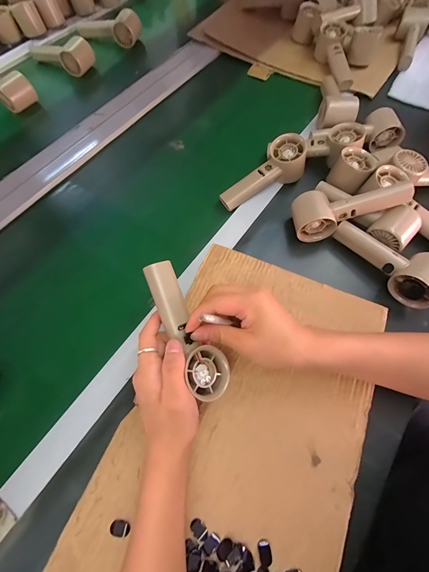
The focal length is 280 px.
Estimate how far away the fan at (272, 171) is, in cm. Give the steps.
Endpoints: (301, 137), (229, 211)
Physical size ~ 17.7 cm
Apparent size = sqrt((301 - 229)**2 + (211 - 137)**2) = 103 px
Depth = focal length * physical size / apparent size = 280 * 17.7 / 103 = 48.1 cm
